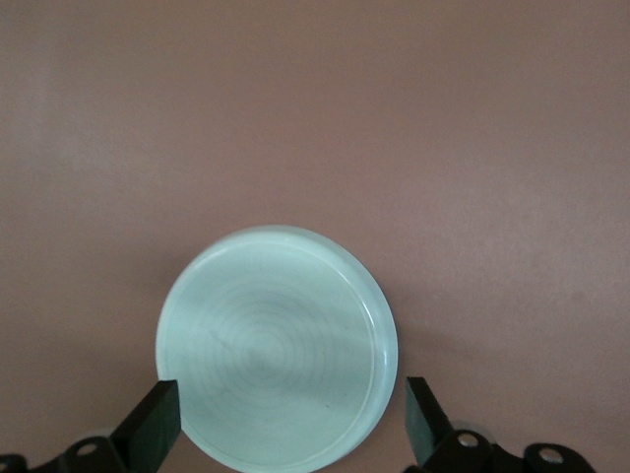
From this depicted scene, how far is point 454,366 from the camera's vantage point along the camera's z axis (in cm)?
26.0

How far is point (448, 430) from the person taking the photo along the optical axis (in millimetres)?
113

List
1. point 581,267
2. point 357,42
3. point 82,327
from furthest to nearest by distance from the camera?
point 82,327, point 357,42, point 581,267

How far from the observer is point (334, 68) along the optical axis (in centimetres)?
28.4

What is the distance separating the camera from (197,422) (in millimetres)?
272

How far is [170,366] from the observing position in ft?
0.907

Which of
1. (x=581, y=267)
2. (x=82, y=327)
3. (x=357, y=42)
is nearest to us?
(x=581, y=267)

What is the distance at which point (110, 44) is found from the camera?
1.047 ft

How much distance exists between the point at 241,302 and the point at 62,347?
17.3 cm

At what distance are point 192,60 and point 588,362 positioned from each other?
36.1 centimetres

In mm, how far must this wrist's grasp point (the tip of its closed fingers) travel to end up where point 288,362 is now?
101

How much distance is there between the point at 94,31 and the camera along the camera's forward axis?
1.059 ft

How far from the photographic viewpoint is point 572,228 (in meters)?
0.251

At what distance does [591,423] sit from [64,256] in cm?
41.0

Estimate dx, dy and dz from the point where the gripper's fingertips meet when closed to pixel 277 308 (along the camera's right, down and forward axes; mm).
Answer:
(-18, -15, 98)

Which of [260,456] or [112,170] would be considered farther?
[112,170]

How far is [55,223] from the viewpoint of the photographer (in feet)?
1.054

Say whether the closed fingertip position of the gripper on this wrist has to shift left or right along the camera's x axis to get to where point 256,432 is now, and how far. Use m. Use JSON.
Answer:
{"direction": "left", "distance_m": 0.033}

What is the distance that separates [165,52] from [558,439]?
40.4 centimetres

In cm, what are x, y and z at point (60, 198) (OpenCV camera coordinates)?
(-21.9, -3.6, 32.2)

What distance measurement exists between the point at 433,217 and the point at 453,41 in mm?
126

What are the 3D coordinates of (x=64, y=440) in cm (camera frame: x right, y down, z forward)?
(-20.8, 16.4, 31.0)

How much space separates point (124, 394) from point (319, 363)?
0.167 metres

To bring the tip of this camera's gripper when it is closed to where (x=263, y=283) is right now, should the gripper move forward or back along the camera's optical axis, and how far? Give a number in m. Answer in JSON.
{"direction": "forward", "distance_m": 0.099}

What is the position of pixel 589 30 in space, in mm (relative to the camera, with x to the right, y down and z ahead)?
(182, -141, 254)

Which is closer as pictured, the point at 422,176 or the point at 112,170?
the point at 422,176

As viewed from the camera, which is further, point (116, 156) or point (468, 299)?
point (116, 156)
